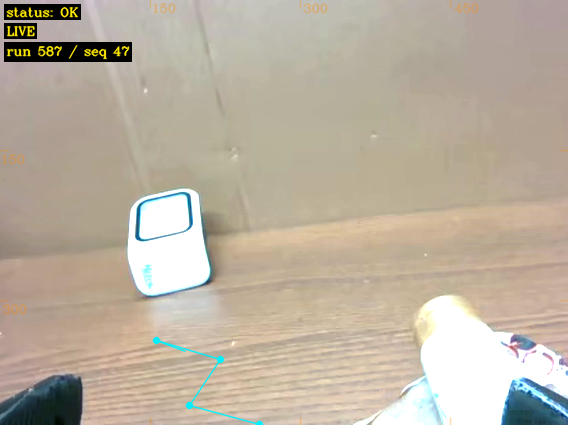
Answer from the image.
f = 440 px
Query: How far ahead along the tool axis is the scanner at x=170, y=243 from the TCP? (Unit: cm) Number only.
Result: 39.1
